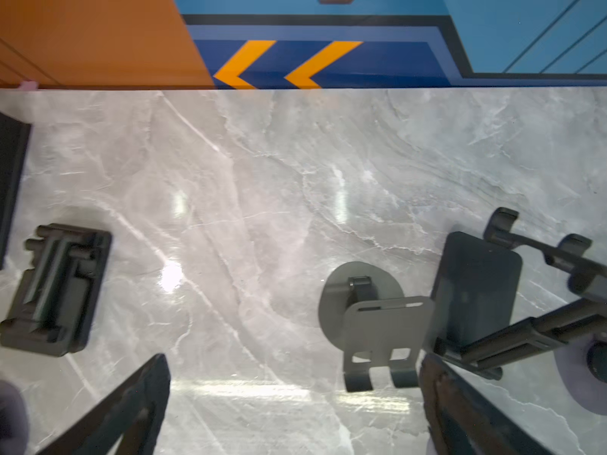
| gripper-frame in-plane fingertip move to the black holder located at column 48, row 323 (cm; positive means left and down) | [+23, +10] |
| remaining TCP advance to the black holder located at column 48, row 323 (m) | 0.11 |
